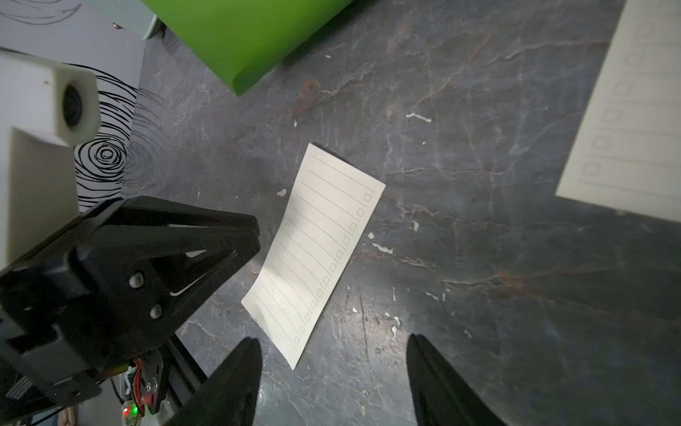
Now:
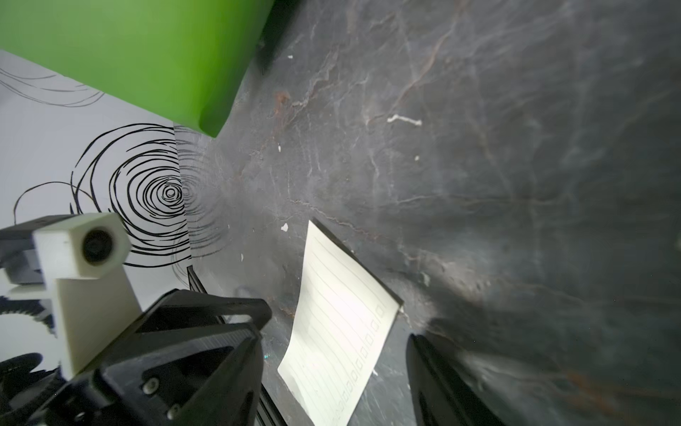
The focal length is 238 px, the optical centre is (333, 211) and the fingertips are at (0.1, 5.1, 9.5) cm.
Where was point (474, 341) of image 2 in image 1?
[444, 265]
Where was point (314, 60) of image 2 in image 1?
[351, 64]
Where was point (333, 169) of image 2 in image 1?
[350, 145]
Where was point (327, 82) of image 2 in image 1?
[360, 81]
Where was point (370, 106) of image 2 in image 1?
[394, 104]
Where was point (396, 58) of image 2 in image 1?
[420, 78]
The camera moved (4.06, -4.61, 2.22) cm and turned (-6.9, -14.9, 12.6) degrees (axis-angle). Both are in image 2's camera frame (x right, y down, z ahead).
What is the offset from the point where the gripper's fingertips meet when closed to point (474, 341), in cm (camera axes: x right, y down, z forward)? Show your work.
In image 1: (444, 265)
Lens distortion: small
Corrected for the turn = (444, 265) rotated by (6.9, 14.9, -12.6) degrees = (537, 206)
Shift in y = 206 − 341 = -135 px
Pixels from centre = 206 − 211 = -5 px
Depth = (focal length × move down − pixels from centre × move ahead) / shift = (238 × (-4.61) − (-5) × 2.22) / (-135) = (-1097.18 − (-11.1)) / (-135) = -1086.08 / (-135) = 8.0 cm
Right of the camera ≈ 4.8 cm
Down from the camera ≈ 4.1 cm
Offset = (right, down, depth) − fingertips = (4.8, 4.1, 8.0) − (0.1, 5.1, 9.5) = (4.7, -1.0, -1.5) cm
Would the fingertips close on that exact spot? maybe
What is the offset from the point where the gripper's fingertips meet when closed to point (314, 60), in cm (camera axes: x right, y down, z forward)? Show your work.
In image 1: (351, 64)
Lens distortion: small
Corrected for the turn = (351, 64) rotated by (6.9, 14.9, -12.6) degrees = (379, 6)
Shift in x = 379 − 314 = 65 px
Pixels from centre = 379 − 333 = 46 px
Depth = (focal length × move right − pixels from centre × move ahead) / shift = (238 × 4.06 − 46 × 2.22) / 65 = (966.28 − 102.12) / 65 = 864.16 / 65 = 13.3 cm
Right of the camera ≈ -1.1 cm
Down from the camera ≈ -7.9 cm
Offset = (right, down, depth) − fingertips = (-1.1, -7.9, 13.3) − (0.1, 5.1, 9.5) = (-1.2, -13.0, 3.8) cm
Would the fingertips close on that exact spot? no
